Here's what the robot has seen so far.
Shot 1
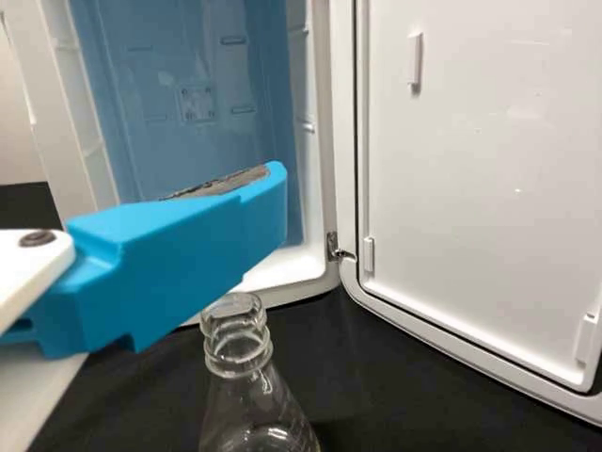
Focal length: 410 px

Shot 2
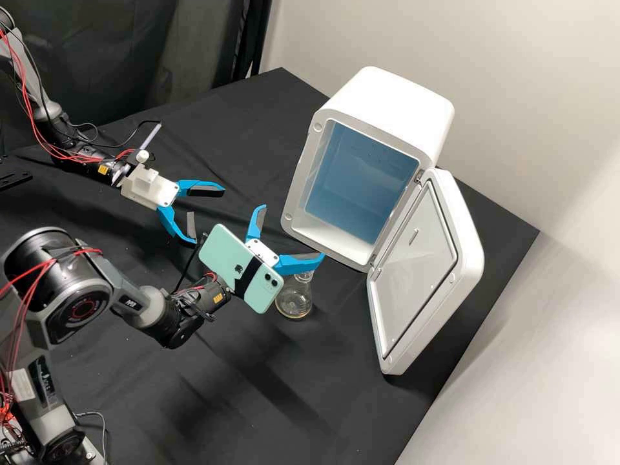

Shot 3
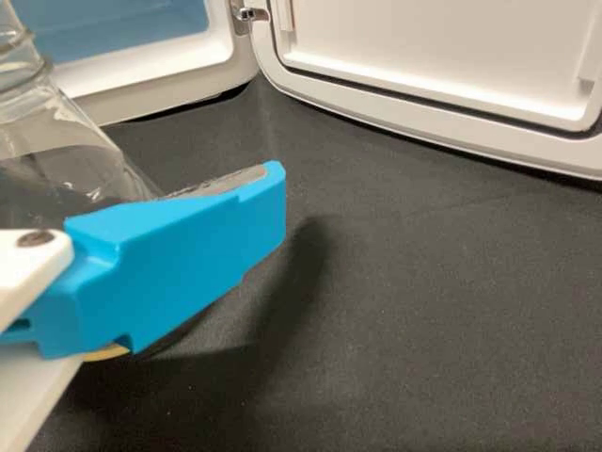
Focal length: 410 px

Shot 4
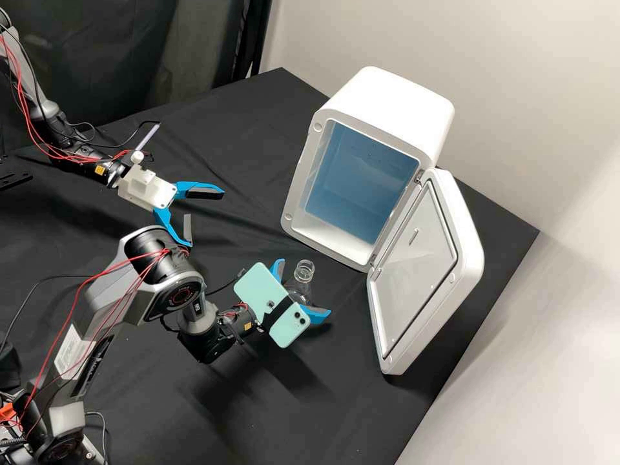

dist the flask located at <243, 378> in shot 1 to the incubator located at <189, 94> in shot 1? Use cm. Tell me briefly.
It's about 42.4 centimetres.

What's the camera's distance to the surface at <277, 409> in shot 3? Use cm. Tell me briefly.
Its depth is about 14.7 centimetres.

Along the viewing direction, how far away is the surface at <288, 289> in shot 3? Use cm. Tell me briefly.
The camera is 18.5 centimetres from the surface at <288, 289> in shot 3.

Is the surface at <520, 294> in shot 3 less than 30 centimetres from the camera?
yes

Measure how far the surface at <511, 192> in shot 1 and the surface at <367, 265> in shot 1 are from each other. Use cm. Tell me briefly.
Straight line: 15.8 centimetres.

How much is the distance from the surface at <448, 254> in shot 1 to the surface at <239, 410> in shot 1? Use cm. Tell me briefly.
Straight line: 20.3 centimetres.

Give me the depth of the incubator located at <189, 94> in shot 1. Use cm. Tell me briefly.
I'd say 54.3 centimetres.

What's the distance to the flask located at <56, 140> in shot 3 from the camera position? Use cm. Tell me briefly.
Approximately 13.1 centimetres.

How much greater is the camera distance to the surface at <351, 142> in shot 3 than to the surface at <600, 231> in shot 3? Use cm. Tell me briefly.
By about 8.0 centimetres.

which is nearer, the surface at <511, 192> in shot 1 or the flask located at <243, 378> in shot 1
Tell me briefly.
The flask located at <243, 378> in shot 1, I think.

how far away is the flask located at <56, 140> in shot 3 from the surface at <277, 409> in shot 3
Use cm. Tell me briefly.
Approximately 11.6 centimetres.

